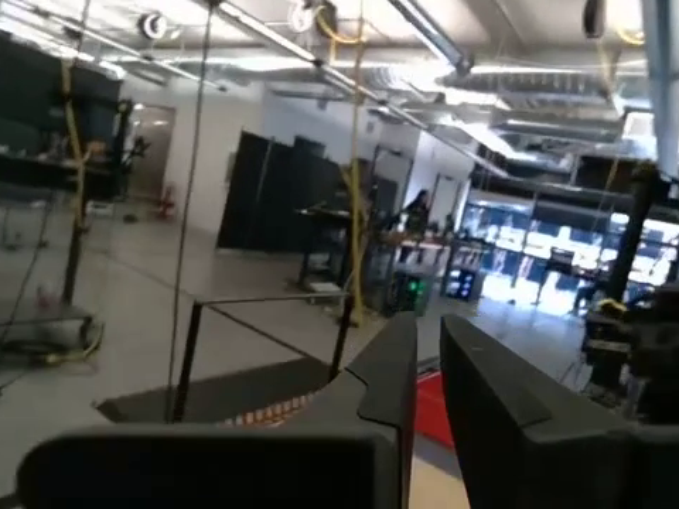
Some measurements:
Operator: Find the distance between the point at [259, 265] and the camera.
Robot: 5.32 metres
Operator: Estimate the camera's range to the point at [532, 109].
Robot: 4.36 metres
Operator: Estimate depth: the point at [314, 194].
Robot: 5.25 metres
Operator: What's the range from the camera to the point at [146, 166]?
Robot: 4.93 metres
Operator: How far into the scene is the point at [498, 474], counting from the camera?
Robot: 0.06 metres
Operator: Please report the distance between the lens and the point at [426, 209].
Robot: 4.79 metres
